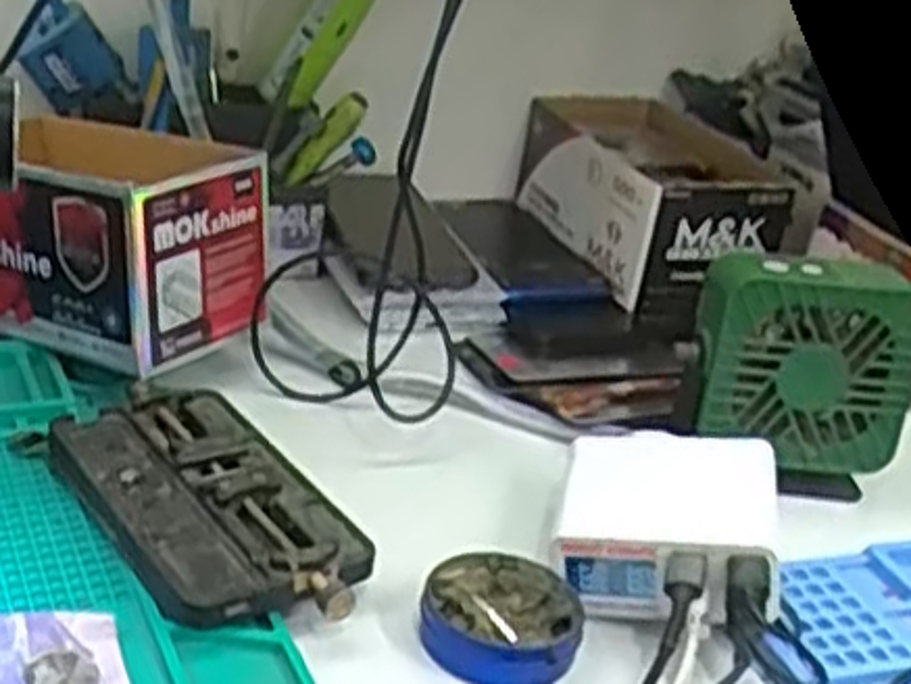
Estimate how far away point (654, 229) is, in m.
0.82
